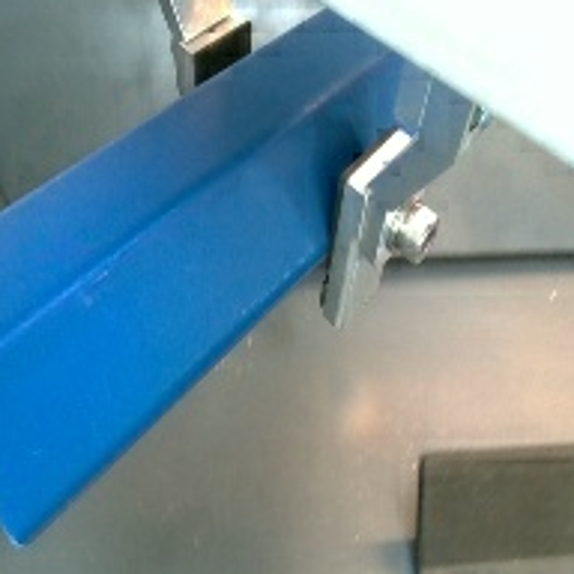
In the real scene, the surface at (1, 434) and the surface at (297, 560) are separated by 16 cm, point to point.
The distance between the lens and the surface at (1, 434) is 9 cm.
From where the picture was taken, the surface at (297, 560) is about 22 cm away.
